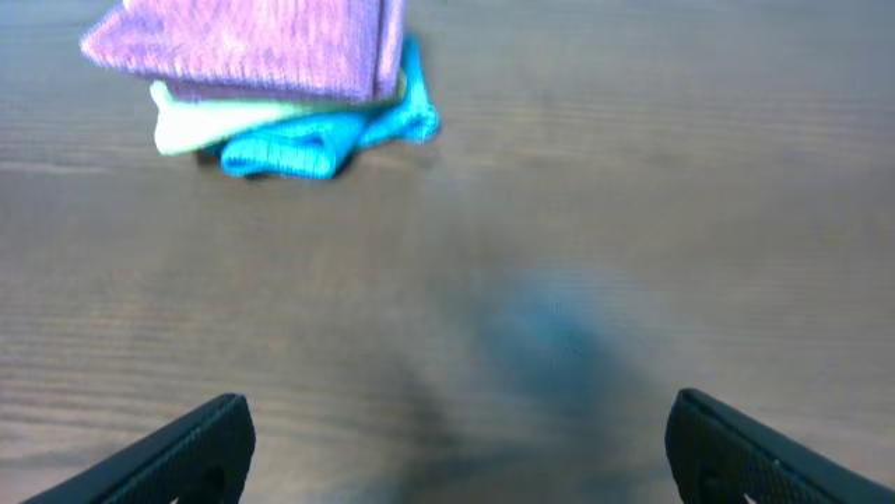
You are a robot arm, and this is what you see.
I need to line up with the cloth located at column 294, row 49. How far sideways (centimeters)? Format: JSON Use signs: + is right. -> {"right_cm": -8.5}
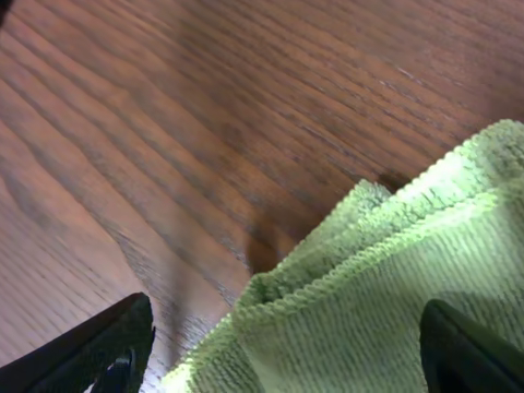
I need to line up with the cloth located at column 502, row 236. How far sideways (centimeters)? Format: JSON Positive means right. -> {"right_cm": 5.6}
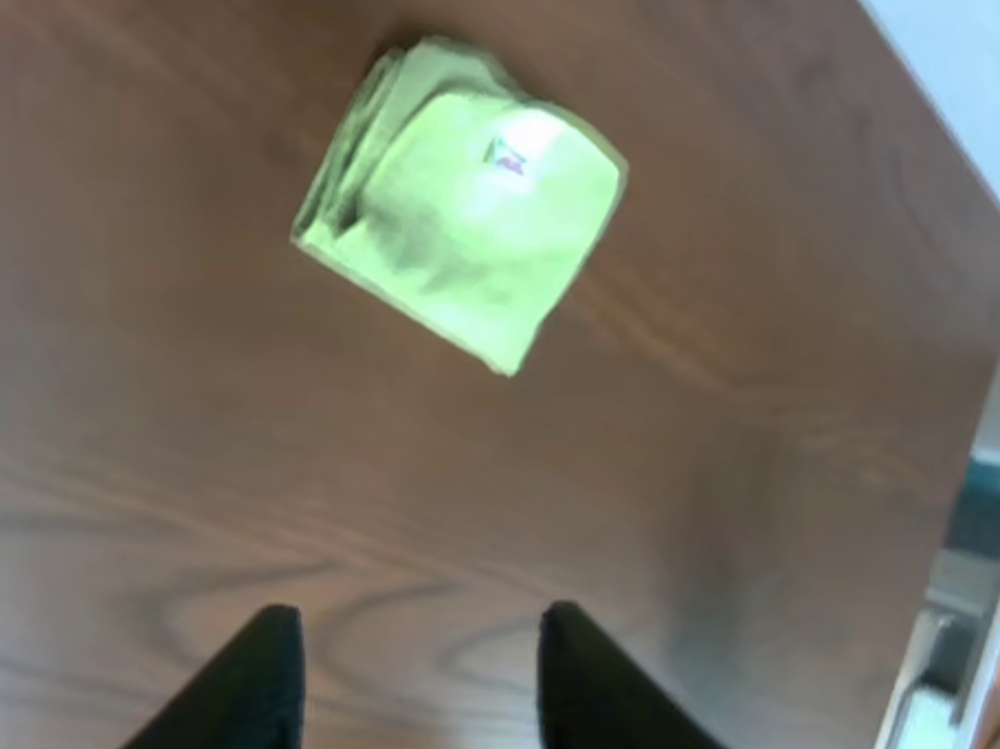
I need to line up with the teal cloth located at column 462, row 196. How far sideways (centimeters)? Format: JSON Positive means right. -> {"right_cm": 2.6}
